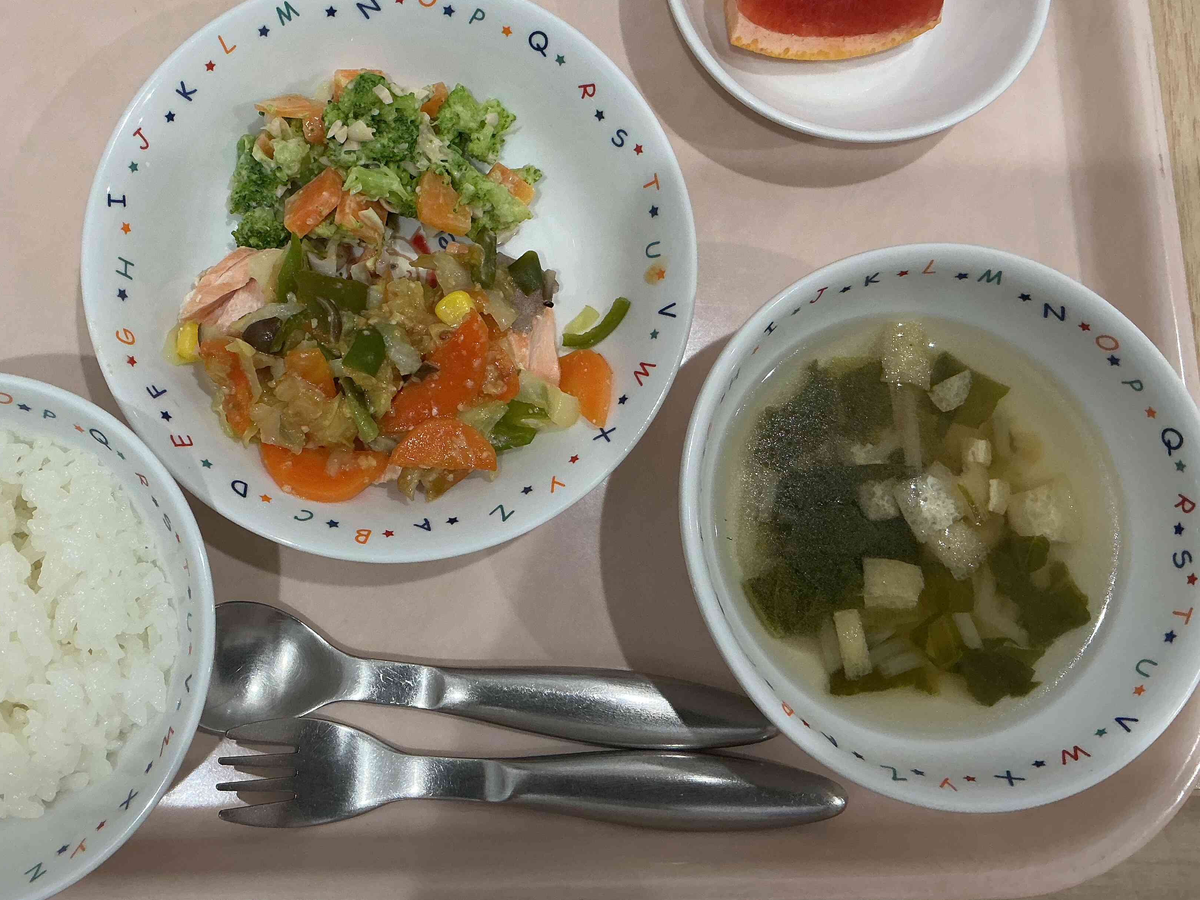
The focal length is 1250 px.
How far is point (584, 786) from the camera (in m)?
0.284
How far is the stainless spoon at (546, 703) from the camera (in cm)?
29.5
